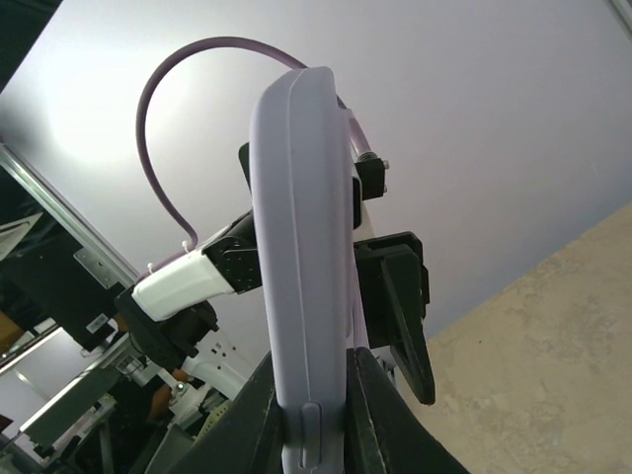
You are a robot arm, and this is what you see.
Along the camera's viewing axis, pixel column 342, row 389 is 6.4 cm out.
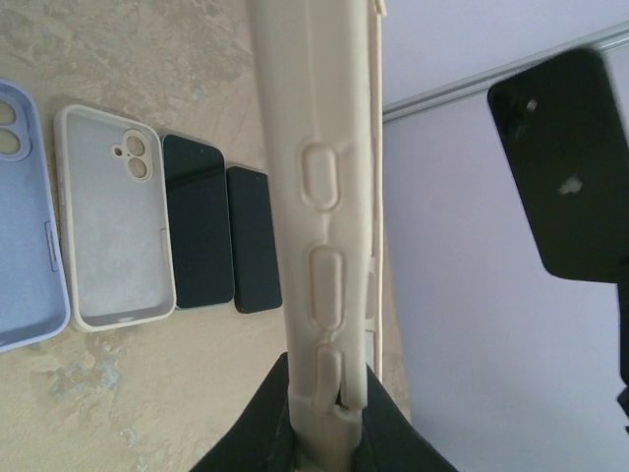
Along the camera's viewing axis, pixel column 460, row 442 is 74.2 cm out.
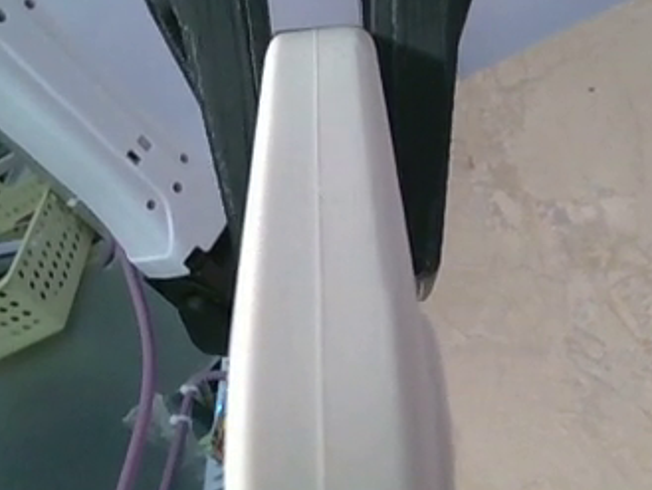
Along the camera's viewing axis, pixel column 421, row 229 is 9.4 cm out.
